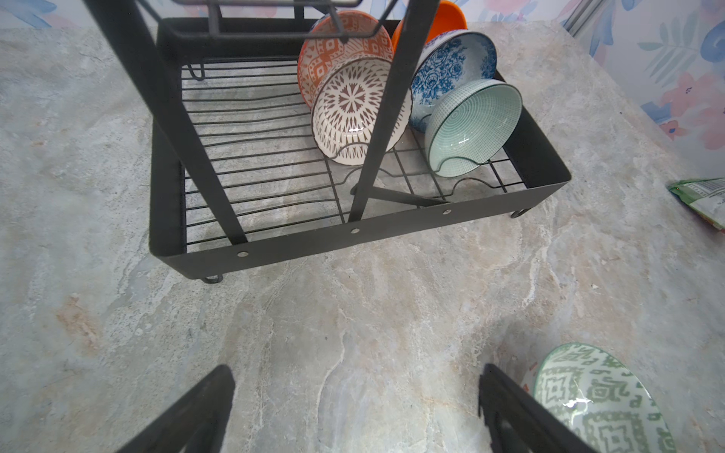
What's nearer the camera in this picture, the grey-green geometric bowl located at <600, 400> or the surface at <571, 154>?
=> the grey-green geometric bowl located at <600, 400>
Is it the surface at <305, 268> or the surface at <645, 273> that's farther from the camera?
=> the surface at <645, 273>
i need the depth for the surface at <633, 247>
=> 35.2 cm
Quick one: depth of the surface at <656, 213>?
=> 38.8 cm
